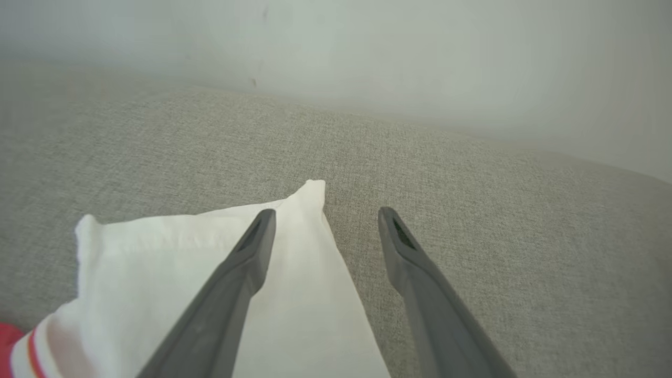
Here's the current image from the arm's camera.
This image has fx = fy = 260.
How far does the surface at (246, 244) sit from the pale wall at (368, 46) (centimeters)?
28.9 centimeters
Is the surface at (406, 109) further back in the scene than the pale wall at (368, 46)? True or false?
true
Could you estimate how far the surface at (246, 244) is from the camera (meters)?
0.090 meters
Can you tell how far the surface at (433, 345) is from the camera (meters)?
0.062 meters
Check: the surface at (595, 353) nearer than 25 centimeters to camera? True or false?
true
